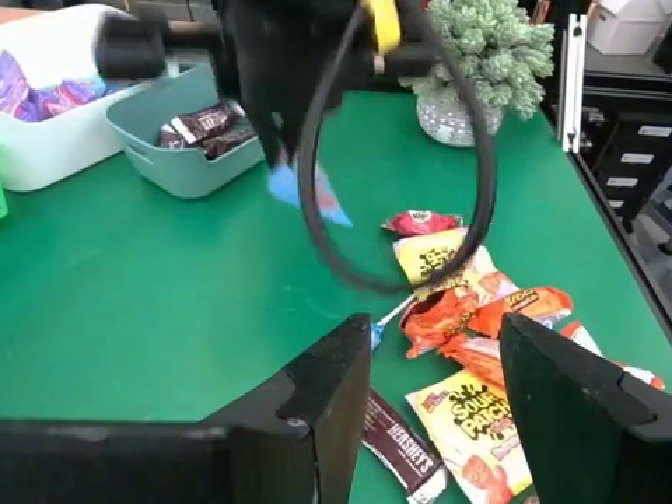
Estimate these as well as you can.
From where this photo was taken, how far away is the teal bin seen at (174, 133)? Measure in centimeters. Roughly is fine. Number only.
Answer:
44
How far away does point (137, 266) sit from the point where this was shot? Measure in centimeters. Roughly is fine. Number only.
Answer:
36
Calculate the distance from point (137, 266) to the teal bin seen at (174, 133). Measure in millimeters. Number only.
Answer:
152
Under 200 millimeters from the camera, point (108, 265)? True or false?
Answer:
False.
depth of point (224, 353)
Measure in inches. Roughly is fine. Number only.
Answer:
12
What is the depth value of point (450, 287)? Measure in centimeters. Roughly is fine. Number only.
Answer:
32
